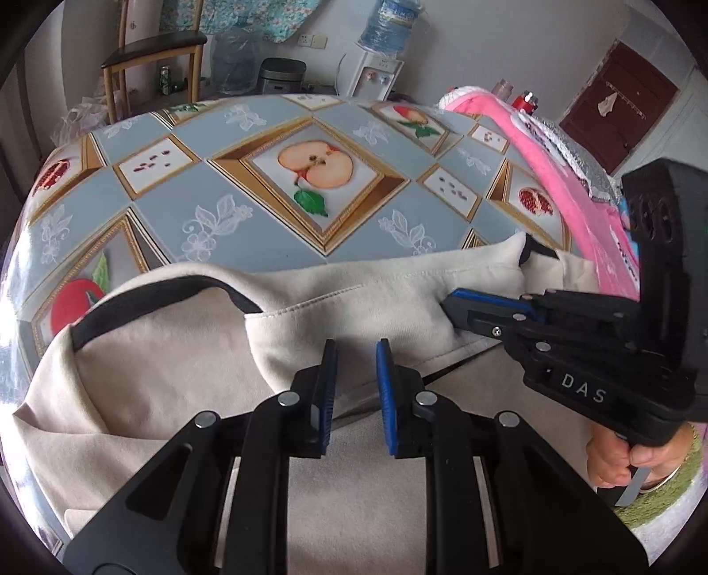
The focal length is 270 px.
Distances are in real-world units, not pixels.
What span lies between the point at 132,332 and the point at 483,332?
0.589ft

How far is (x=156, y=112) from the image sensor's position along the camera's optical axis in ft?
0.654

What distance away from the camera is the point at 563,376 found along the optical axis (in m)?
0.075

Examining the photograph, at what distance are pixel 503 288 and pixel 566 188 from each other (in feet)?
1.215

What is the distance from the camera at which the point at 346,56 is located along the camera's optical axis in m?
1.240

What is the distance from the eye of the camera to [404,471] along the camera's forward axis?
0.108 metres

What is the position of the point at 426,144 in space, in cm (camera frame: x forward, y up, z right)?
(30.8, 17.5, 9.0)

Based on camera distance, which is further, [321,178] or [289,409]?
[321,178]

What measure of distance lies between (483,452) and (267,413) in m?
0.065

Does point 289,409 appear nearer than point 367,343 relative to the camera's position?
Yes

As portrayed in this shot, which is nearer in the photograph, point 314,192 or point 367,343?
point 367,343

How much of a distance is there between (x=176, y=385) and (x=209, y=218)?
0.109 metres

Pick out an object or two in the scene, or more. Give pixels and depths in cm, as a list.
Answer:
- pink blanket (557, 176): 36.8 cm
- beige garment (186, 354): 10.8 cm

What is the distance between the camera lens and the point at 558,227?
0.285 meters

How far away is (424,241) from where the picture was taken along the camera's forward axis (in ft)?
0.695

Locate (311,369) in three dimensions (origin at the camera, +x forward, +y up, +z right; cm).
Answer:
(9.7, -3.3, -1.6)

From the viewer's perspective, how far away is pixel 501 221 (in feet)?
0.898

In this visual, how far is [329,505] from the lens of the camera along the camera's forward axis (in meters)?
0.089
